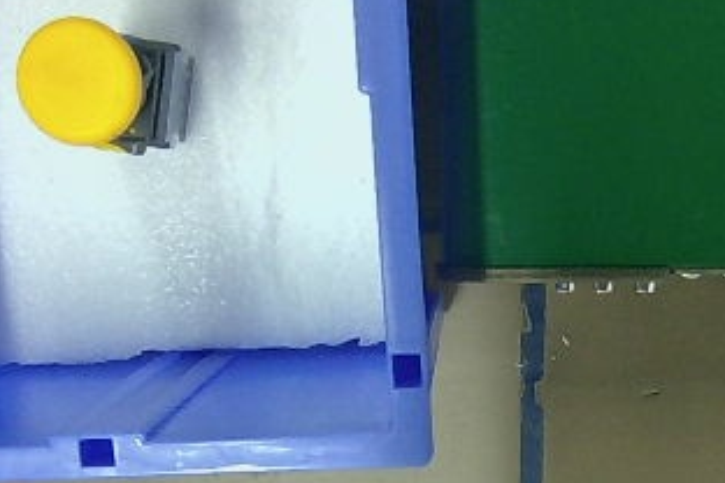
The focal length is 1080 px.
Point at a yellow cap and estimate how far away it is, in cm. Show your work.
Pixel: (80, 77)
Endpoints: (37, 125), (122, 40)
Apparent span = sqrt((122 - 37)**2 + (125 - 40)**2) = 120 px
Real span ~ 3.6 cm
Depth = focal length * real span / apparent span = 1080 * 3.6 / 120 = 32.4 cm
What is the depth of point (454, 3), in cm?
34.8
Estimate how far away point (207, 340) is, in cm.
41.0
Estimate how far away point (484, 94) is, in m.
0.35
